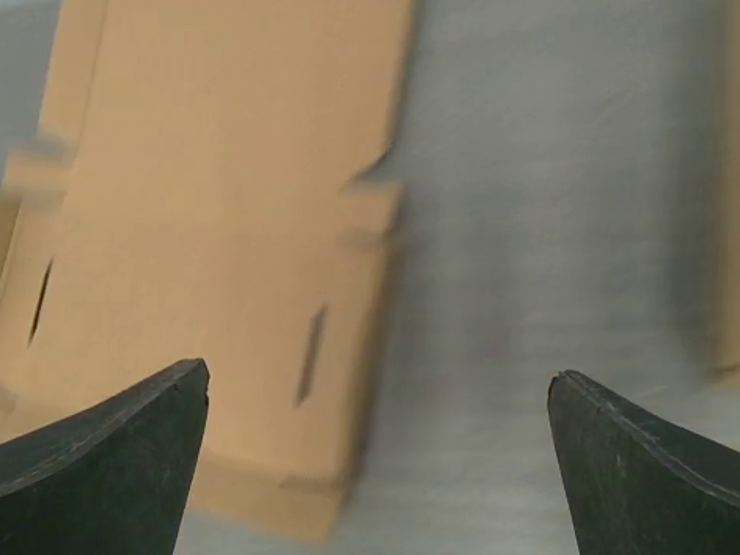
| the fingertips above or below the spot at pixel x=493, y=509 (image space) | above |
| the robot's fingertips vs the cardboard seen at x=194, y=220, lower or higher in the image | lower |
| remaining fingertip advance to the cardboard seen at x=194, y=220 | 189 mm |
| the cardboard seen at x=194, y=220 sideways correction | 112 mm left |
